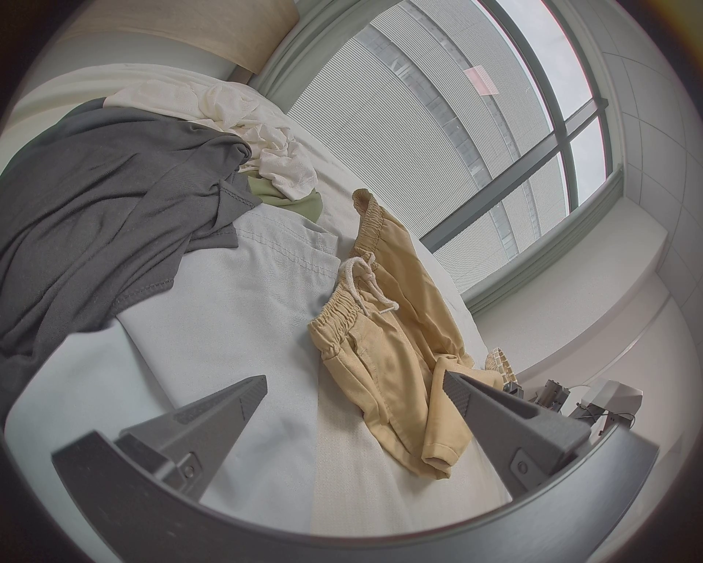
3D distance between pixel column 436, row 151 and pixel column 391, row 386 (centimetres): 140.8
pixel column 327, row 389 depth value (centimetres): 13.8
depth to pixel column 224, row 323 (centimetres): 9.3
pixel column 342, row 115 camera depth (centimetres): 88.5
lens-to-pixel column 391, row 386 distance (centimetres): 17.1
